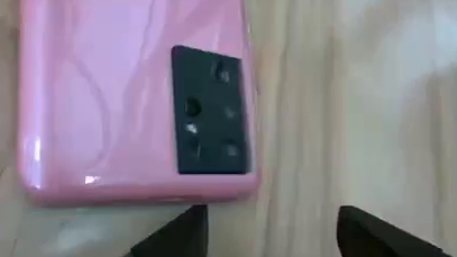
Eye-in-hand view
| gripper line-up move for the pink phone | left 0.04 m, up 0.03 m |
| depth at the pink phone | 0.11 m |
